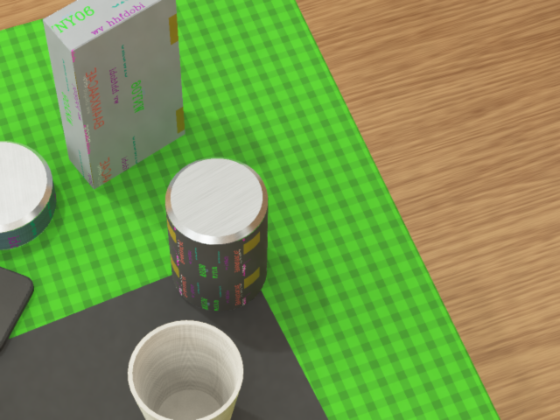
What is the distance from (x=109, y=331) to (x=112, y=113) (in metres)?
0.166

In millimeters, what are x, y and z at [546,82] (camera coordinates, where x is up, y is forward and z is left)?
(176, 2130, -368)

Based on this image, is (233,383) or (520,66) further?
(520,66)

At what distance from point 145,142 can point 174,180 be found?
13.0cm

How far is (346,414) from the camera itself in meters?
1.139

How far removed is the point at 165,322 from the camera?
1.176m

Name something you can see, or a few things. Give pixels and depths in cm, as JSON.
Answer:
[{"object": "box", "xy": [115, 81], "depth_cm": 114.6}]

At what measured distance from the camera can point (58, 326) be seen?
117.3 cm

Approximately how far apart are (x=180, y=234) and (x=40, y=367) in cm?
15.8

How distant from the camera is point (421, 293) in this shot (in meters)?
1.192

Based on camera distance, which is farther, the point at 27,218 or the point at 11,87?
the point at 11,87

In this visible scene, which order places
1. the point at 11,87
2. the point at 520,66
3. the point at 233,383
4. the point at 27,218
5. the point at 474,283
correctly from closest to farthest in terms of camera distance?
1. the point at 233,383
2. the point at 27,218
3. the point at 11,87
4. the point at 474,283
5. the point at 520,66

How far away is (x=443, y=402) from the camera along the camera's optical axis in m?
1.145

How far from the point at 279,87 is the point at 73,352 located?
29.2 centimetres

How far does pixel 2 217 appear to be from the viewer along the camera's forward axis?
118.2 centimetres

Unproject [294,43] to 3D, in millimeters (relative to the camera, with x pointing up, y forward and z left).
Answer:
(142, 1317, -12)

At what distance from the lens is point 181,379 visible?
3.709 ft

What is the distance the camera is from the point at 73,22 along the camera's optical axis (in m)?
1.095
